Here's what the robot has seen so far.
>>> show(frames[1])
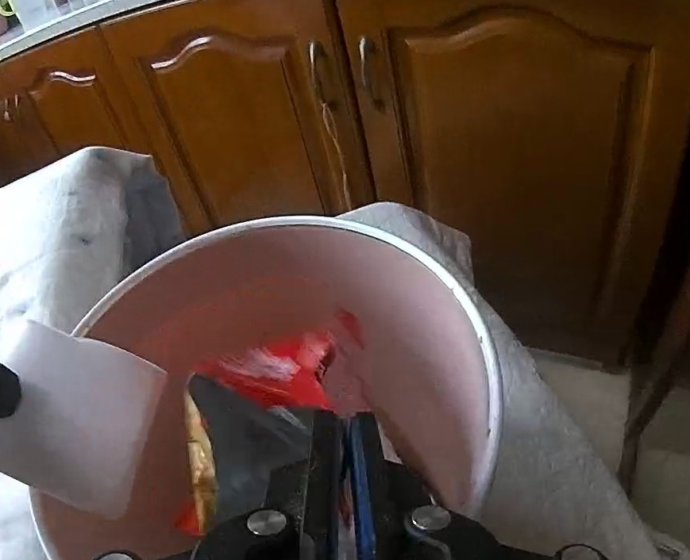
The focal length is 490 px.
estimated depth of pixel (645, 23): 40 cm
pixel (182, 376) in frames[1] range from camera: 27 cm
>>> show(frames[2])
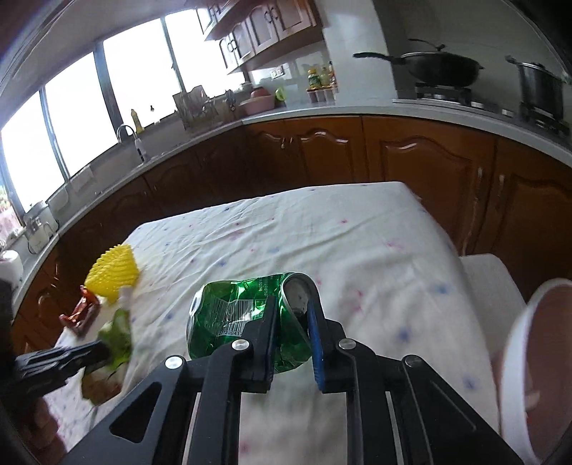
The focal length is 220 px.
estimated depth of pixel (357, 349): 7 cm
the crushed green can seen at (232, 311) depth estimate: 12 cm
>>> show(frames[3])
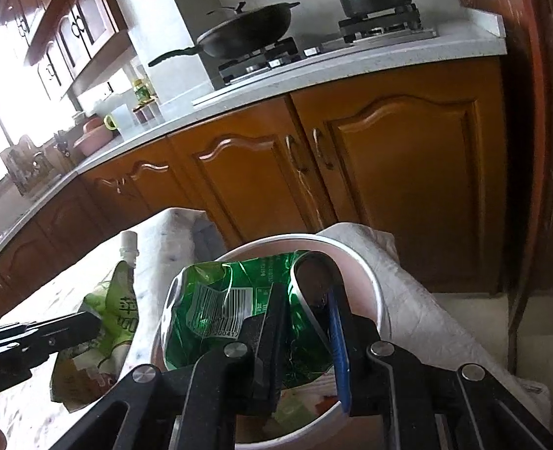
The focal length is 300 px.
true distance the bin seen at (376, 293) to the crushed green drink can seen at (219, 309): 12 cm
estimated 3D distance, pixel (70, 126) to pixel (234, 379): 229 cm
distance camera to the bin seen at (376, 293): 20 cm
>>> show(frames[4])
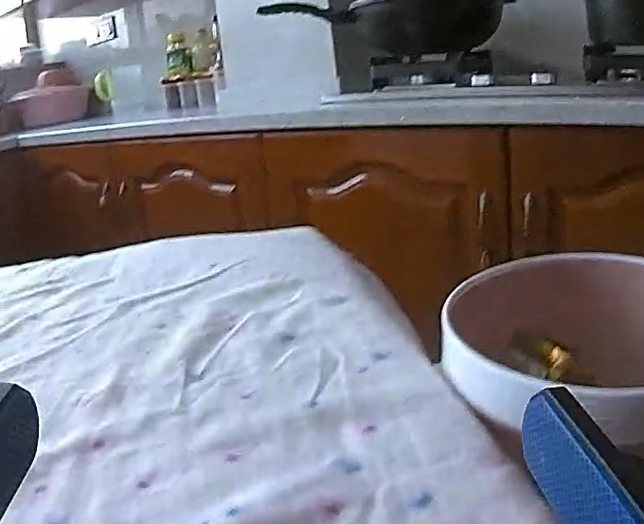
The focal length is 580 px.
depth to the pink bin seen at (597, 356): 43 cm
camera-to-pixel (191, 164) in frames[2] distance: 117 cm
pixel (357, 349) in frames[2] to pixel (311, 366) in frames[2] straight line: 10 cm
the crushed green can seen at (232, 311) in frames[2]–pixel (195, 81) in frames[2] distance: 215 cm
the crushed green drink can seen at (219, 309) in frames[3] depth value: 13 cm
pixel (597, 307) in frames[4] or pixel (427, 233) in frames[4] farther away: Pixel (427, 233) in frames[4]
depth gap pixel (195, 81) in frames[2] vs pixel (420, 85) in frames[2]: 88 cm
